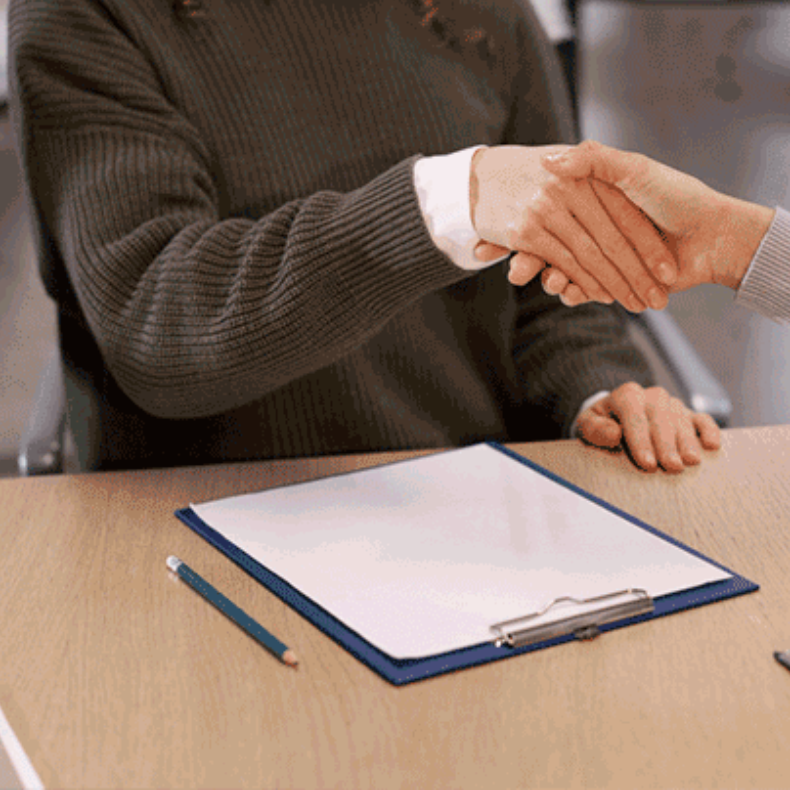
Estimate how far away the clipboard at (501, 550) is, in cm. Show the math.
Opposite edges: (177, 514), (756, 587)
Actual span ~ 35.6 cm
Span in the image = sqrt((756 - 177)**2 + (587 - 514)**2) = 584 px
Focal length ~ 1250 px
Distance = focal length * actual span / span in the image = 1250 * 35.6 / 584 = 76.2 cm
